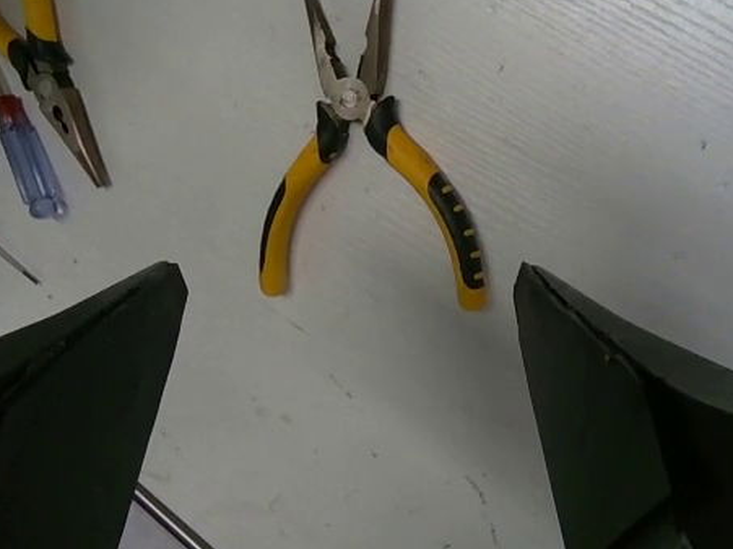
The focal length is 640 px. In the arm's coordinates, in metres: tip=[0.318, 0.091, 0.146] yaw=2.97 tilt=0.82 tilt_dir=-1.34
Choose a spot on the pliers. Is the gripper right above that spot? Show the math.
Pliers: at (355, 96)
Where the gripper would land: (482, 206)
Offset right in the image ~ -0.055 m
Offset up in the image ~ 0.046 m
Image right, in the arm's axes = (cos(yaw), sin(yaw)) = (cos(2.97), sin(2.97)) = (-0.985, 0.171)
Image up, in the arm's axes = (-sin(yaw), cos(yaw)) = (-0.171, -0.985)
Move = offset right * image right + offset up * image up = -0.055 * (-0.985, 0.171) + 0.046 * (-0.171, -0.985) = (0.046, -0.055) m
New position = tip + move = (0.318, 0.091) + (0.046, -0.055) = (0.364, 0.036) m
Distance to move = sqrt(0.046**2 + (-0.055)**2) = 0.072 m
Lined up (within 0.02 m)? 0.072 >= 0.02, so no
